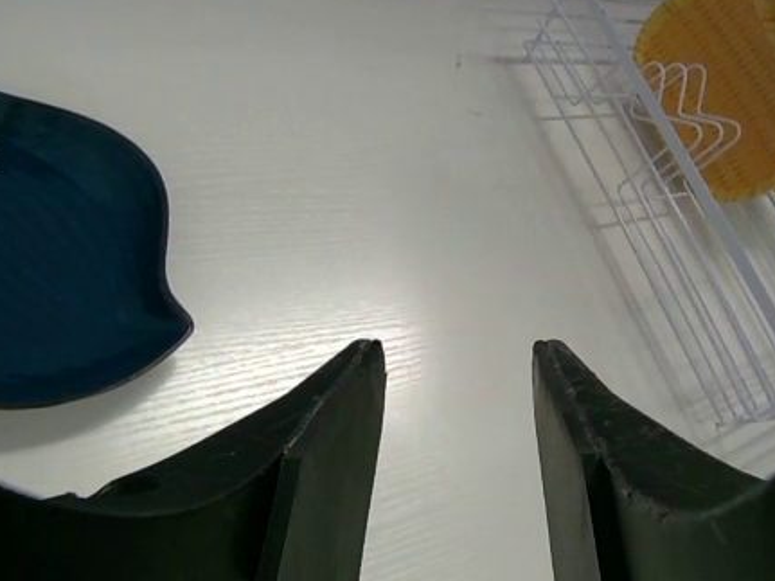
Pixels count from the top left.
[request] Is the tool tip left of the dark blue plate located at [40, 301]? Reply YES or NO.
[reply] NO.
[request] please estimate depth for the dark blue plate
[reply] 333 mm.
